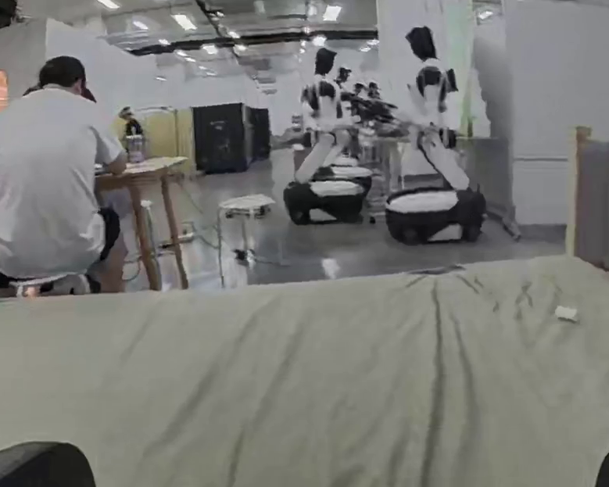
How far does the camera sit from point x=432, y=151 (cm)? About 302 cm from the camera.
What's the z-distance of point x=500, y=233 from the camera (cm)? About 319 cm.
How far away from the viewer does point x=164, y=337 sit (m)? Depth: 0.89 m.
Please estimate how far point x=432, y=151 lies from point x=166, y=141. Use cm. I get 588 cm.
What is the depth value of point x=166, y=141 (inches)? The camera is 302 in from point x=166, y=141.
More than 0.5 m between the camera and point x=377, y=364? Yes
